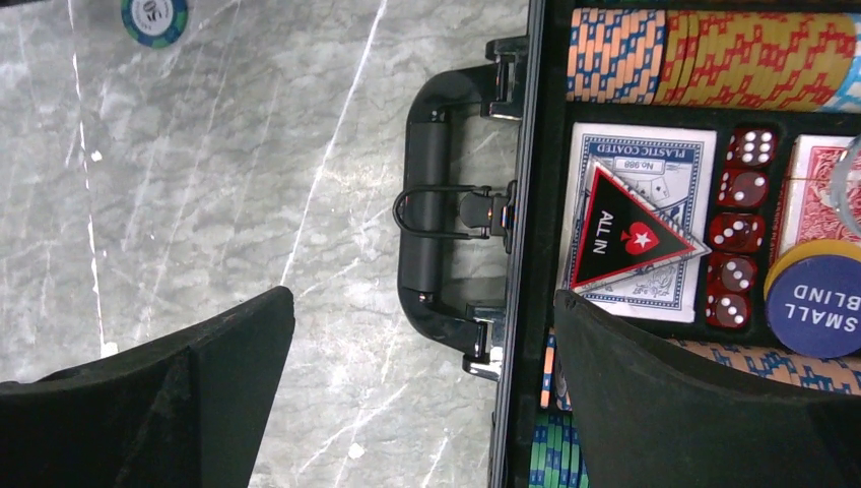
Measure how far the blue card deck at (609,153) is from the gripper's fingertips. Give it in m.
0.122 meters

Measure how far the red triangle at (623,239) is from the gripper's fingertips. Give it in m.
0.110 meters

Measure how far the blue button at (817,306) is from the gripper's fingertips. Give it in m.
0.185 meters

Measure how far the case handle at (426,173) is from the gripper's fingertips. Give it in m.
0.094 meters

